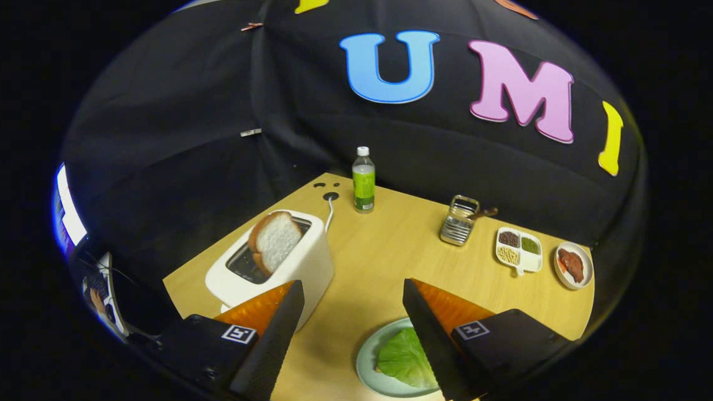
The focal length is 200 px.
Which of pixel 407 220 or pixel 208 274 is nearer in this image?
pixel 208 274

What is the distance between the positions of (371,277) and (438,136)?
500 millimetres

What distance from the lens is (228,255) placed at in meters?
0.24

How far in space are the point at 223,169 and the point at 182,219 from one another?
0.31 metres

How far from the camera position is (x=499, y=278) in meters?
0.36

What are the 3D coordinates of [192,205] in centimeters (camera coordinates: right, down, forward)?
(-68.1, 1.9, 64.7)

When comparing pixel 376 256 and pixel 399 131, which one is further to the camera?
pixel 399 131

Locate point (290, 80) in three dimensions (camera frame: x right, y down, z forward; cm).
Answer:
(-27.9, -58.7, 68.9)

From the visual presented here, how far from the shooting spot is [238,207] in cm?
84.7

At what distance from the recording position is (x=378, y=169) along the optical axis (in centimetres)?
74.9

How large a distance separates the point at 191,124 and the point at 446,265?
99.4 cm

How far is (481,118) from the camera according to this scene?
464 mm

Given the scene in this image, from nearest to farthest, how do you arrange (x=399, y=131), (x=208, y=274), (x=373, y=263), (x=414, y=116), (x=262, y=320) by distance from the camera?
(x=262, y=320) < (x=208, y=274) < (x=373, y=263) < (x=414, y=116) < (x=399, y=131)

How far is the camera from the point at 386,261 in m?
0.44

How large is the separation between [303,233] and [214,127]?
715 mm

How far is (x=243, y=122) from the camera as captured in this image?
73.8 centimetres

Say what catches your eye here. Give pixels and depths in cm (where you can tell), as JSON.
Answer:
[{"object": "divided dish", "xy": [519, 250], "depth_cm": 39.7}, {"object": "small dish", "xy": [574, 265]}, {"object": "white toaster", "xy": [291, 270], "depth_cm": 23.7}, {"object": "leafy greens", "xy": [403, 360]}, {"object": "pale green plate", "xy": [370, 357]}, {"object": "pale wooden desk", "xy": [375, 258], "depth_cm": 45.4}]

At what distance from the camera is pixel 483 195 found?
58.8cm
